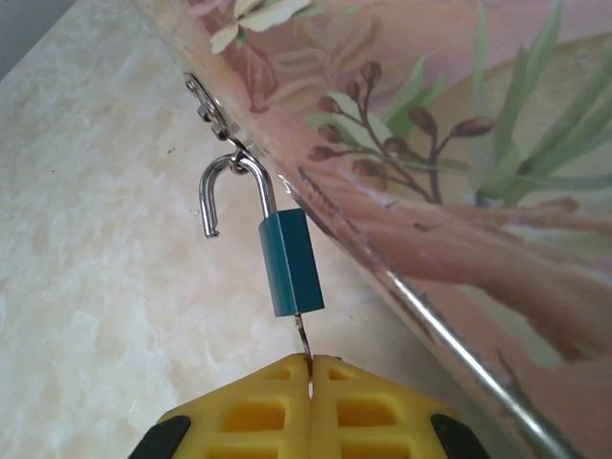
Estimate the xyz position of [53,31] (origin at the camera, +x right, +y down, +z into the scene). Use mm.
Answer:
(-305, -244, 448)

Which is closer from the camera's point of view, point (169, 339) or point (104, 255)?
point (169, 339)

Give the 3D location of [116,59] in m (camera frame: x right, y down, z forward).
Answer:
(-0.166, -0.152, 0.325)

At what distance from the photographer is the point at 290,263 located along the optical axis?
91mm

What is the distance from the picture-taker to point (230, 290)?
0.524 feet

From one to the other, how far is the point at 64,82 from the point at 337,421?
41.5cm

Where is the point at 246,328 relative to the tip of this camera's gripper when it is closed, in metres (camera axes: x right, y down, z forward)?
(-0.024, 0.002, 0.055)

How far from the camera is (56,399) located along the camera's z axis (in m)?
0.175

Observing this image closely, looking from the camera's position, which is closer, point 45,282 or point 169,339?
point 169,339

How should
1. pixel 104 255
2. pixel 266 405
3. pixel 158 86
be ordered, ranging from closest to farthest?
pixel 266 405, pixel 104 255, pixel 158 86

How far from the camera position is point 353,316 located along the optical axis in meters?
0.132

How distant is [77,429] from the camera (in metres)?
0.161

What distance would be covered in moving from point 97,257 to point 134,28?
0.244m

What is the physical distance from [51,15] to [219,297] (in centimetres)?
56.5

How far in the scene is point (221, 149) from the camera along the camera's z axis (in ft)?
0.673

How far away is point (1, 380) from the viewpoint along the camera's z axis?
19.8cm

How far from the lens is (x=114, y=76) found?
1.023 feet

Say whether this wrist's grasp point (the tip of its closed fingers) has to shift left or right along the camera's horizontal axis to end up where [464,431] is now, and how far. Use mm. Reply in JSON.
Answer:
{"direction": "right", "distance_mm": 25}

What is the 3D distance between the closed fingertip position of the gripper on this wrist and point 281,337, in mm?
48

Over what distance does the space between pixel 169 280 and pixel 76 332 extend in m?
0.060

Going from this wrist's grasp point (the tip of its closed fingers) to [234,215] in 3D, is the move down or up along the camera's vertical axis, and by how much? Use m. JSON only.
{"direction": "up", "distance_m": 0.044}

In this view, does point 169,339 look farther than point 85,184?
No

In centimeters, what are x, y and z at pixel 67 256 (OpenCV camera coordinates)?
(-14.3, 1.4, 22.3)

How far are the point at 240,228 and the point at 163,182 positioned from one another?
0.071m

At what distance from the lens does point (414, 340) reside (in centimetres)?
12.0

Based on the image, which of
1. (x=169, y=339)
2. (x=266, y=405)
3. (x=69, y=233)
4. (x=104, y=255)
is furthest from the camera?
(x=69, y=233)
